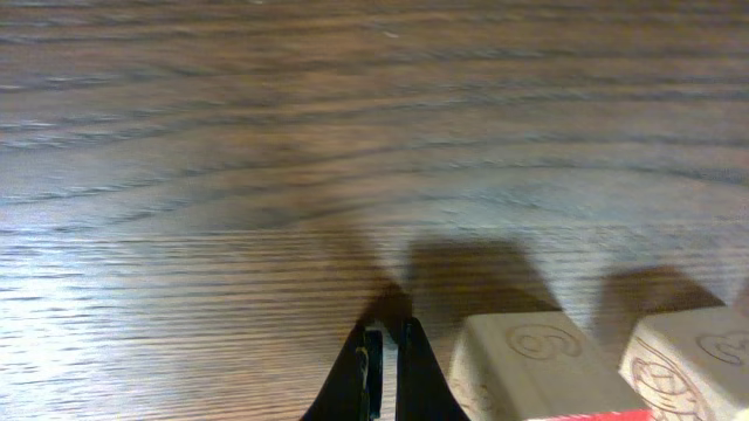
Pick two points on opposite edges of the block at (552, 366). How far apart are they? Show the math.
Actual size ≈ 3.8 cm
Edges: (451, 366), (613, 366)
Size in pixels = 613 − 451 = 162 px
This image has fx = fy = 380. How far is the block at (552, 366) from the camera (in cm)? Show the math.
Distance = focal length × actual size / size in pixels = 380 × 3.8 / 162 = 8.9 cm
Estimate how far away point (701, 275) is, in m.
0.105
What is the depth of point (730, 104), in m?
0.083
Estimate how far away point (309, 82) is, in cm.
6.9
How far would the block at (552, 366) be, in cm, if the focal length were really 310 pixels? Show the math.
Distance = focal length × actual size / size in pixels = 310 × 3.8 / 162 = 7.3 cm
